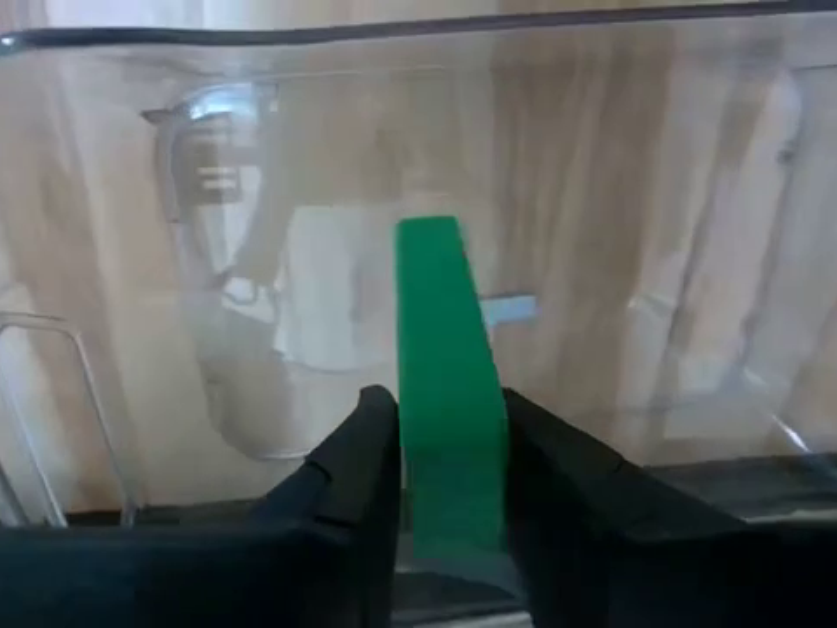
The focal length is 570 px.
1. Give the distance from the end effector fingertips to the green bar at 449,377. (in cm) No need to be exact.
roughly 2 centimetres
